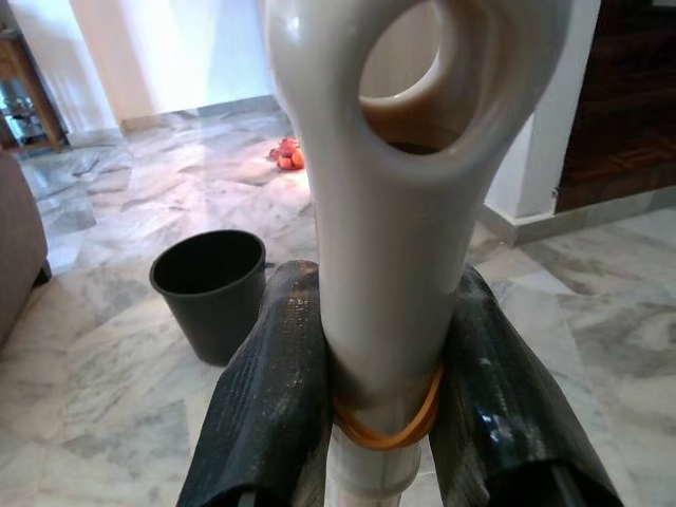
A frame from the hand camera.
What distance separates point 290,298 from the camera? About 7.2 cm
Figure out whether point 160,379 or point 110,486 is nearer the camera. Point 110,486
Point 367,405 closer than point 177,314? Yes
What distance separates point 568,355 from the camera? About 103.1 cm
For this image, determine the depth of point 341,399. About 6.9 cm
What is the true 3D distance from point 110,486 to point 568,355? About 106.8 cm
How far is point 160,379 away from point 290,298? About 118.0 cm
